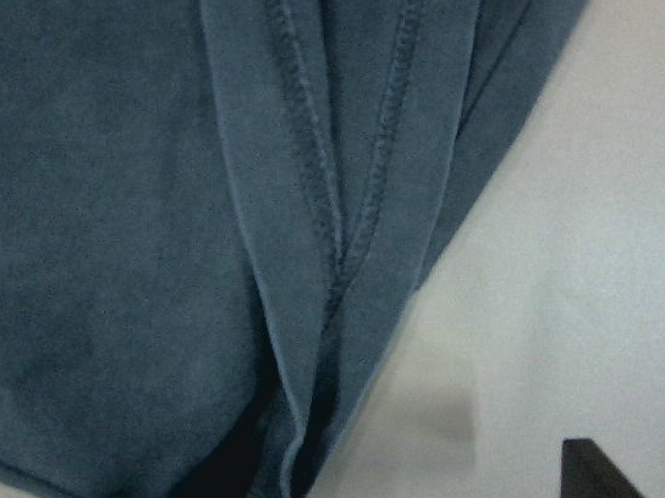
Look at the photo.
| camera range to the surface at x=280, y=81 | 166 millimetres |
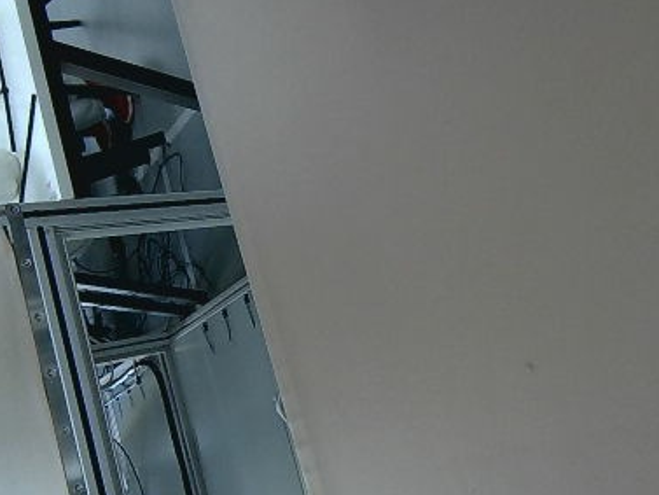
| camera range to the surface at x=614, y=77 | 359 millimetres |
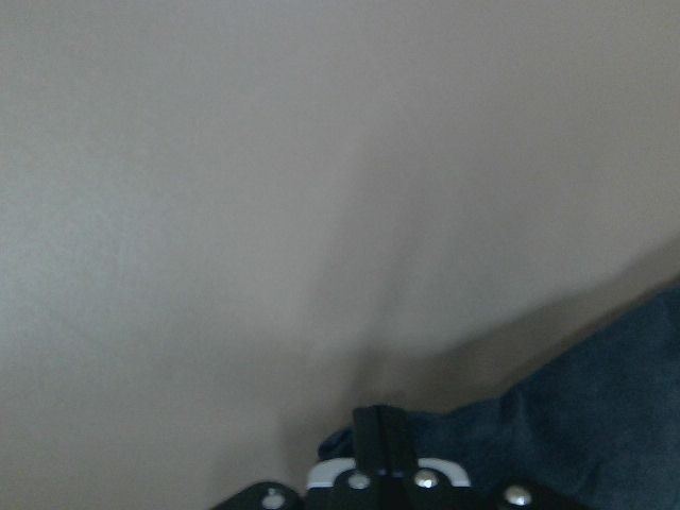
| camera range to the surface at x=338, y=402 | 160 millimetres |
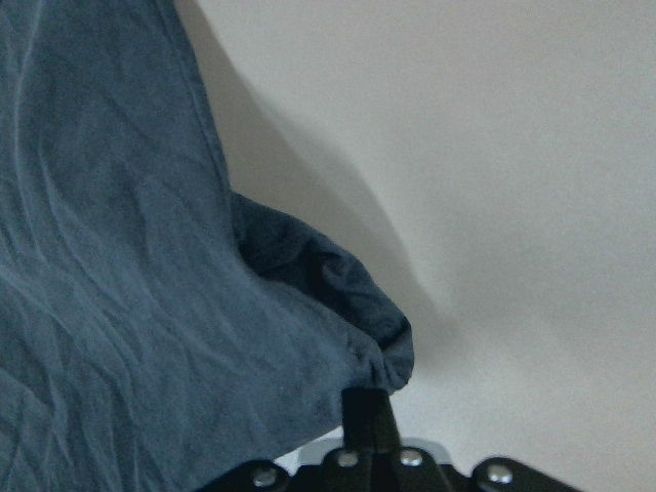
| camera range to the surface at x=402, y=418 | 189 millimetres |
